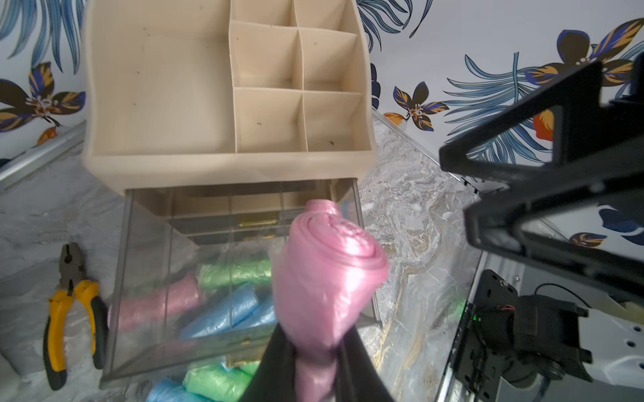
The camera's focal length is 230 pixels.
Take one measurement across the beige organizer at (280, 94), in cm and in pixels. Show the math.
Actual size ≈ 19.8 cm
Edge pixels: (89, 96), (369, 96)
Size in the image = 369 - 89 = 280 px
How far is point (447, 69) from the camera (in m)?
0.455
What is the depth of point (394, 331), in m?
0.375
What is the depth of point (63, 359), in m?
0.282
